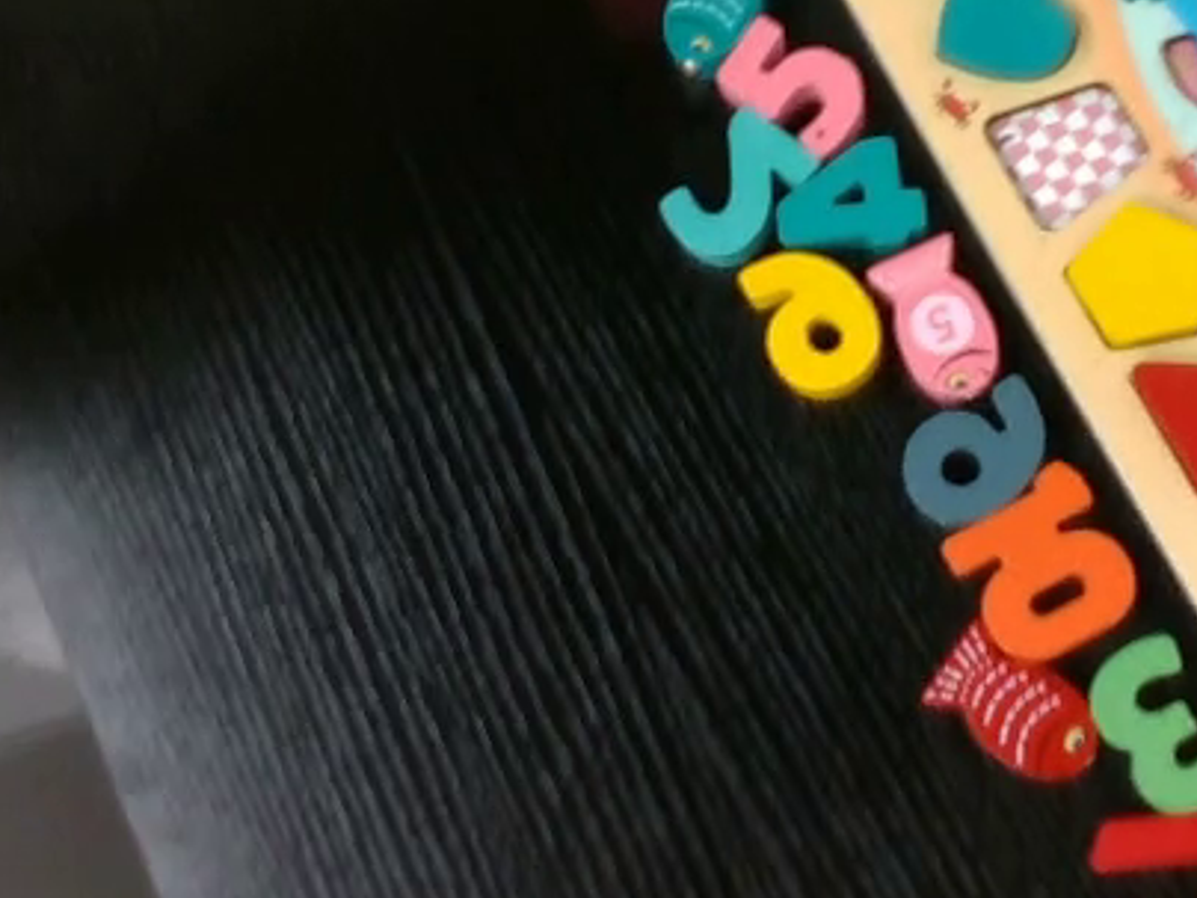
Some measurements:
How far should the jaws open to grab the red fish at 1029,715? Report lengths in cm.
Something like 2.3cm.

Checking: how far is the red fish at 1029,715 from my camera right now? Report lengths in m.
0.416m, roughly.

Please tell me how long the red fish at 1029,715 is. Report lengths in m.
I'd guess 0.039m.

